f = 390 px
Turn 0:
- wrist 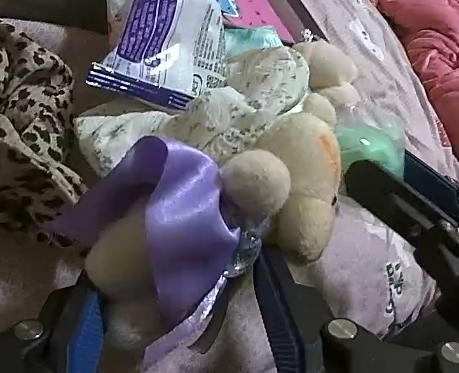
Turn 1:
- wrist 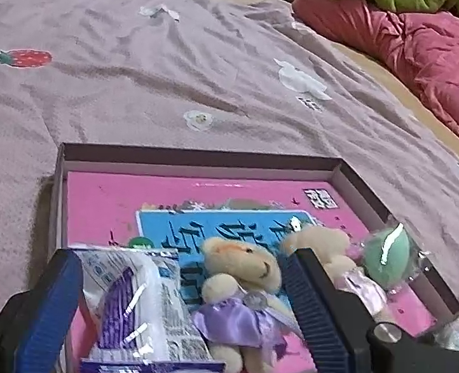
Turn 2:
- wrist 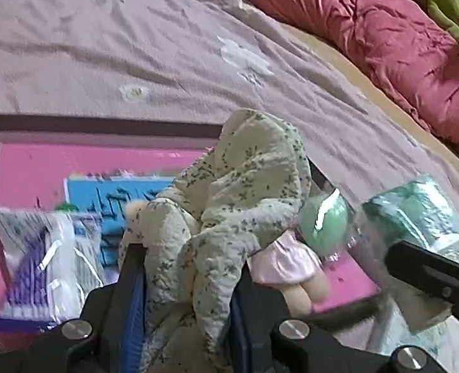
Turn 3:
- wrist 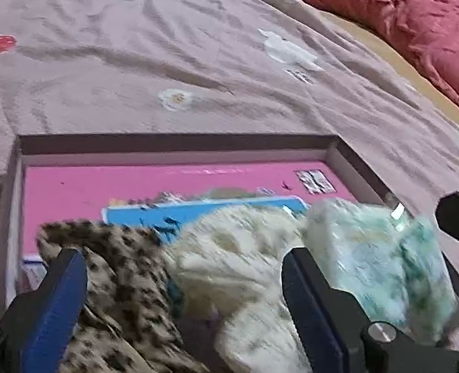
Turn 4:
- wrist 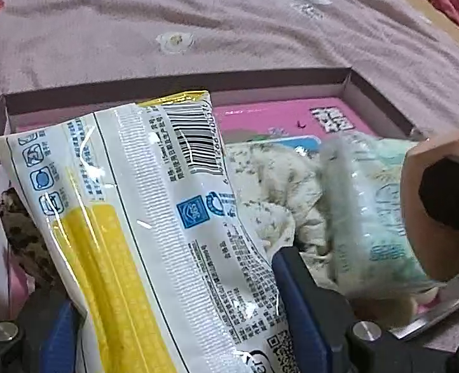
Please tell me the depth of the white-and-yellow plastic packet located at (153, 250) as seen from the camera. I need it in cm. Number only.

10.2

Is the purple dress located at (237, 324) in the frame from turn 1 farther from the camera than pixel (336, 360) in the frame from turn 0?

yes

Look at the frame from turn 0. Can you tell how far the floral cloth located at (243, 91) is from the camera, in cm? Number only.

13.7

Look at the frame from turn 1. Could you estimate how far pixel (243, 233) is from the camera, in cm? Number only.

33.0

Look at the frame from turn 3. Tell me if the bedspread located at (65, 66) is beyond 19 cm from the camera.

yes

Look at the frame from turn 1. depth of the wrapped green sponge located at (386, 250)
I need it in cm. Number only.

30.7

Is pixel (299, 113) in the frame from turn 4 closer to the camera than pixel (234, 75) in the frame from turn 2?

yes

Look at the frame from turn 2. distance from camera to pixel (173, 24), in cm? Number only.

64.4

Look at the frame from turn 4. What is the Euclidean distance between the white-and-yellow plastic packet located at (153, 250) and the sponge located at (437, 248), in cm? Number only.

8.6

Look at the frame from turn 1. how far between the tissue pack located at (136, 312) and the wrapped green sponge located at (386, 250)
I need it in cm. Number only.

21.2

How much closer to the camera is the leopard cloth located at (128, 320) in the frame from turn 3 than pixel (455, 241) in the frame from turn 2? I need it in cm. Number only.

3.5

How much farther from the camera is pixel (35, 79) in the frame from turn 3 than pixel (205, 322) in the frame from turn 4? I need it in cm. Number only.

25.6

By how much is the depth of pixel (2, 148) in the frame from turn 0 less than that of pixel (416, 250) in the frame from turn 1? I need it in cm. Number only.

22.2

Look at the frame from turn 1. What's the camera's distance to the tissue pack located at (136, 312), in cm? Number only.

19.6

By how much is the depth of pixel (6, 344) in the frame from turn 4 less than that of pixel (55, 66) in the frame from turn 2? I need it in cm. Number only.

34.8

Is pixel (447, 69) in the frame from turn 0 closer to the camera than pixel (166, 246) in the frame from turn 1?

no

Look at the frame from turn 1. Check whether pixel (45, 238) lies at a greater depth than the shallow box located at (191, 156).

no

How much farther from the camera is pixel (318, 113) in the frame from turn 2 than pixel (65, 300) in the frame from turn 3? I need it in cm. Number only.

47.5

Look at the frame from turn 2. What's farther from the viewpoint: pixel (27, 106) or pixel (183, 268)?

pixel (27, 106)

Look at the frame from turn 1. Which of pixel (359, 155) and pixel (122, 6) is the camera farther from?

pixel (122, 6)

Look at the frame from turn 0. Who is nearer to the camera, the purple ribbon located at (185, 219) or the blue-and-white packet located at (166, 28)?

purple ribbon

